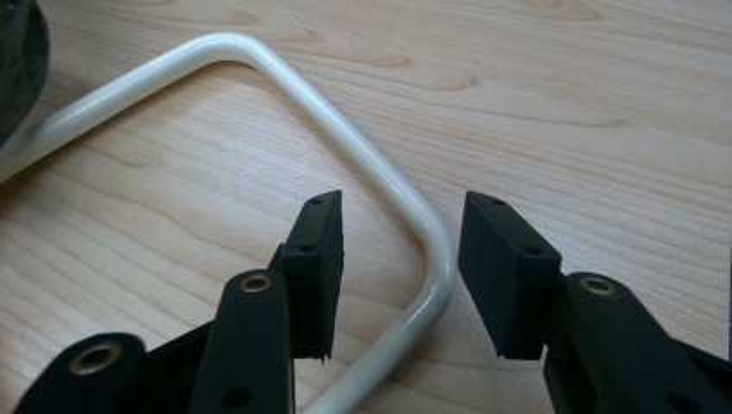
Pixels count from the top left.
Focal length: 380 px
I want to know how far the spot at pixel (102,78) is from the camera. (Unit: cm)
roughly 18.0 cm
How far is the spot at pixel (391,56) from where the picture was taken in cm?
roughly 17.9 cm
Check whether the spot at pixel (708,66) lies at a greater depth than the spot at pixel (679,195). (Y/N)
Y
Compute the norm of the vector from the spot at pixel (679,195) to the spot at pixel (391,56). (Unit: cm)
roughly 13.4 cm
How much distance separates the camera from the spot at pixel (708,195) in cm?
roughly 14.5 cm
